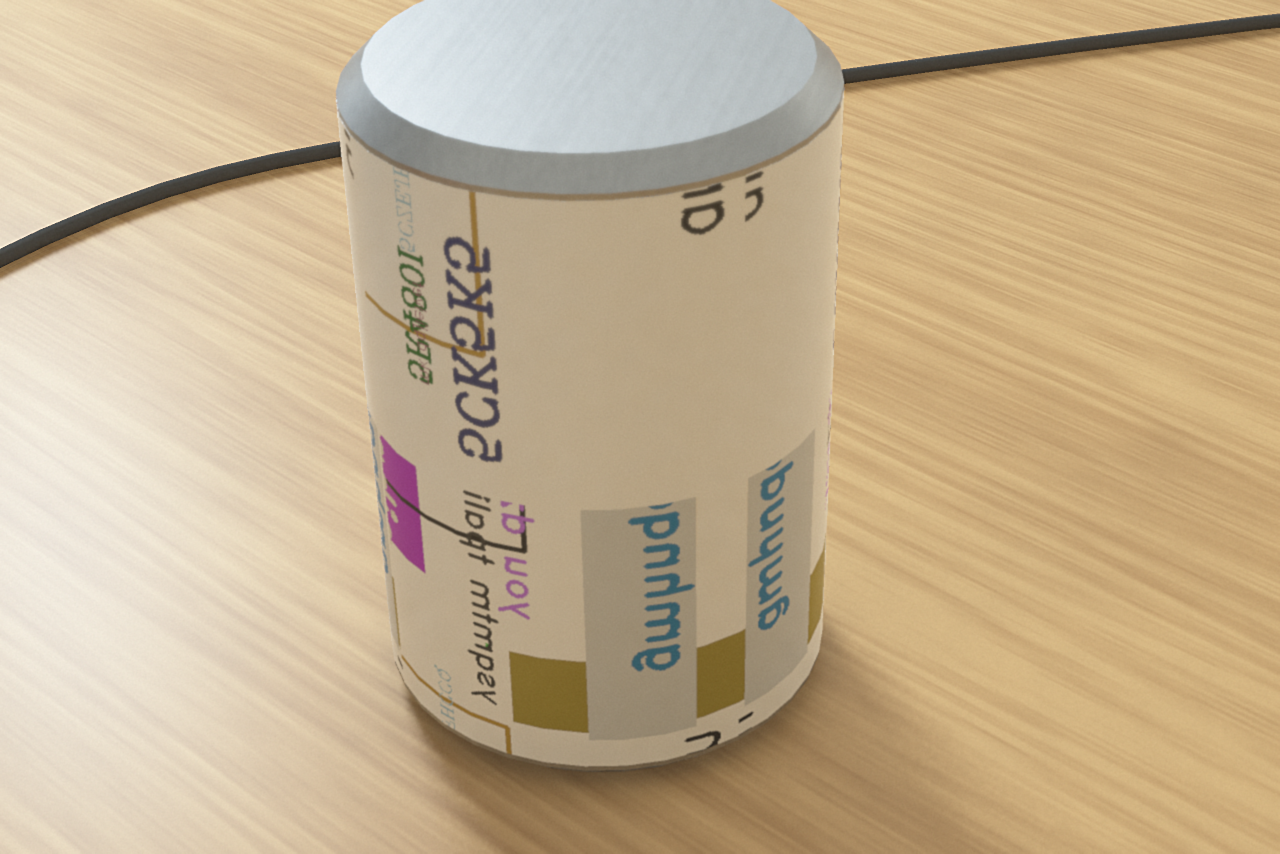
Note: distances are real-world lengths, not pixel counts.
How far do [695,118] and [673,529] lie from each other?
0.202ft

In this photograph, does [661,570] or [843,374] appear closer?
[661,570]

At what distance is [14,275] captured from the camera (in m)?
0.482

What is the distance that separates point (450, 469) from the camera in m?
0.313

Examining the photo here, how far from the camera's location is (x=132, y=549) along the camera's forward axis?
39.5 centimetres

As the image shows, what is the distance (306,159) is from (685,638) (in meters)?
0.240

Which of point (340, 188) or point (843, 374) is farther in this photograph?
point (340, 188)

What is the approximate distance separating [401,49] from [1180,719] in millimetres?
166

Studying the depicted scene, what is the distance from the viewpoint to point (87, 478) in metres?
0.414

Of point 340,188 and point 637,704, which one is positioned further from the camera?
point 340,188

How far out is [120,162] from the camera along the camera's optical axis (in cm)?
52.9

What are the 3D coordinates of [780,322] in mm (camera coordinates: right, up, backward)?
(20, 15, -305)

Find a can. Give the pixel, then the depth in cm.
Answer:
[598, 363], 29.5 cm

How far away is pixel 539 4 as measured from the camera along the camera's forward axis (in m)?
0.325

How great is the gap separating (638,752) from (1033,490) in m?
0.110

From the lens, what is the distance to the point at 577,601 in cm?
31.8

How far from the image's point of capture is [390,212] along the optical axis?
0.296 meters

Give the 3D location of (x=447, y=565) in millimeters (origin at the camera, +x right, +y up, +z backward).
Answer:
(-29, -21, -325)
